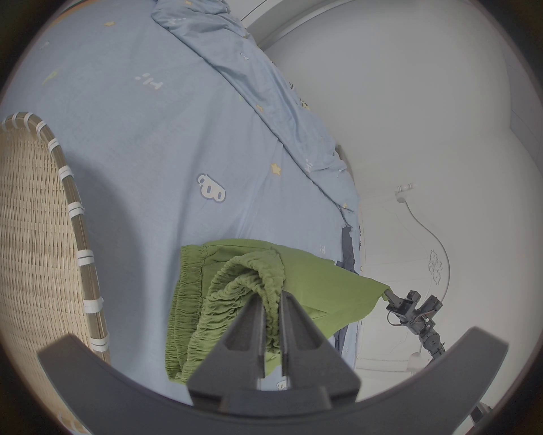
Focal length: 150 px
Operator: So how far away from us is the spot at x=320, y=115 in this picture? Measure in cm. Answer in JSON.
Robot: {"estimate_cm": 118.2}
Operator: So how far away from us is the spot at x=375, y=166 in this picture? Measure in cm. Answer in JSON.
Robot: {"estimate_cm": 133.6}
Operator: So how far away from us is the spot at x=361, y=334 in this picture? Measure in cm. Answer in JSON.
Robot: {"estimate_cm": 72.5}
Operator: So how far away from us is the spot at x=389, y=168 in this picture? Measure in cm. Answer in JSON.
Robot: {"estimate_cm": 120.5}
